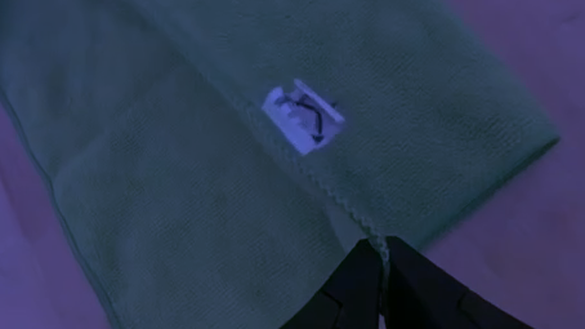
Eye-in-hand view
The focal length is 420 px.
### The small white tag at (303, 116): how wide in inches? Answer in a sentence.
From the image, the width of the small white tag at (303, 116) is estimated at 0.9 inches.

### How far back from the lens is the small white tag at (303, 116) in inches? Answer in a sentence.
In this image, the depth of the small white tag at (303, 116) is roughly 7.5 inches.

